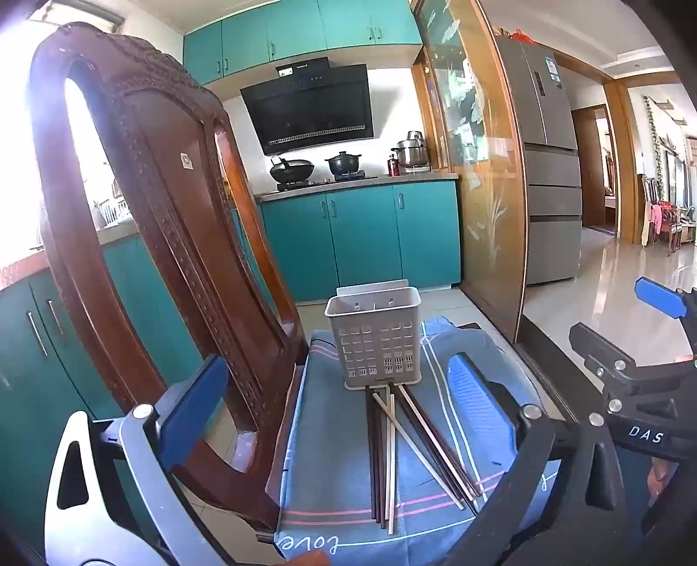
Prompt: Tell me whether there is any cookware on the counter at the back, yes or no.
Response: Yes, there is.

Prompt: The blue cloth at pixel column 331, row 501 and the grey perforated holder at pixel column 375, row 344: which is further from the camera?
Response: The grey perforated holder.

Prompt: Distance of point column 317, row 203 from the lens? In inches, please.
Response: 63.3 in.

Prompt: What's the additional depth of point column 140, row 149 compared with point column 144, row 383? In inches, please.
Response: 1.7 in.

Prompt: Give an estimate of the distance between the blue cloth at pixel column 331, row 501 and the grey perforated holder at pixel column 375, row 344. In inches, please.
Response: 9.5 in.

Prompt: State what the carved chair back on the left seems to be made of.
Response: It seems to be made of dark, polished wood.

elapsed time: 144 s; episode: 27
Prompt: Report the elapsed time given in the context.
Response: 144 s

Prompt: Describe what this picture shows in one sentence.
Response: Gripper jaws with blue pads reach toward a chair covered with a blue cloth, where dark and light chopsticks lie in front of a grey perforated basket in a kitchen with teal cabinets.

